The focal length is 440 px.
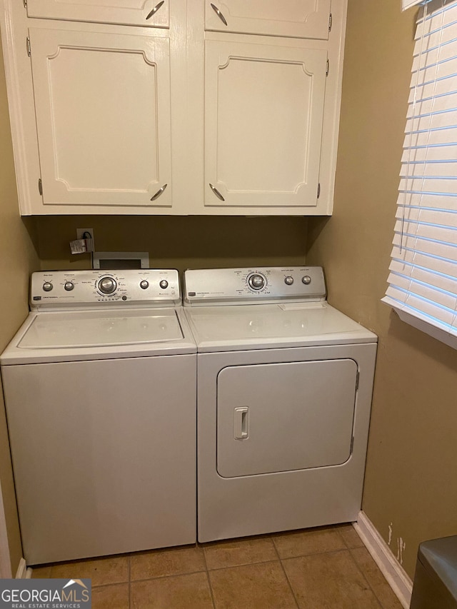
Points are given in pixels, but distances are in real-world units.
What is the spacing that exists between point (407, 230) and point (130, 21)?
4.15 ft

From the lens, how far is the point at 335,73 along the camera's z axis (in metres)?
1.84

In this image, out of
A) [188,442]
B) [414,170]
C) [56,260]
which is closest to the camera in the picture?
[414,170]

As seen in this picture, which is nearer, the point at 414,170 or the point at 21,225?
the point at 414,170

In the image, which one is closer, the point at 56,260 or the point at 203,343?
the point at 203,343

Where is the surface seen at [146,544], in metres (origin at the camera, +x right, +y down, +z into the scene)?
(-0.32, 0.95, 1.73)

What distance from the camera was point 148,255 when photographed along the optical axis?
2.19m

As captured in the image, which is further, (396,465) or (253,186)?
(253,186)

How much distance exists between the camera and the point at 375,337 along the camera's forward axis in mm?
1700

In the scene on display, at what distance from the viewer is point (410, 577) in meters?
1.54

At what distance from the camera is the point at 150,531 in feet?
5.65

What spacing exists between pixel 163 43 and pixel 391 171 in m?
0.99

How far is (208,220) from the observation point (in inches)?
87.7

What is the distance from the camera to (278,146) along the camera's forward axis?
188 centimetres

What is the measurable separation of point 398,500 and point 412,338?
2.02ft

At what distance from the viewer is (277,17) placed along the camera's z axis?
1.73m

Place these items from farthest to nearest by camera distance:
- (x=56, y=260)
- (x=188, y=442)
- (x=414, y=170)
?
1. (x=56, y=260)
2. (x=188, y=442)
3. (x=414, y=170)

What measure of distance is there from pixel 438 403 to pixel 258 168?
116 cm

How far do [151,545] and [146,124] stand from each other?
5.51 ft

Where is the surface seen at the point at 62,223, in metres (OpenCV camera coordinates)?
(-0.79, -0.39, 2.08)

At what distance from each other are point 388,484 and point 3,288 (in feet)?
5.19

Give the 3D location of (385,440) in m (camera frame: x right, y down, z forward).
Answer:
(0.61, 0.52, 1.68)

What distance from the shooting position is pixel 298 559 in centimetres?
174
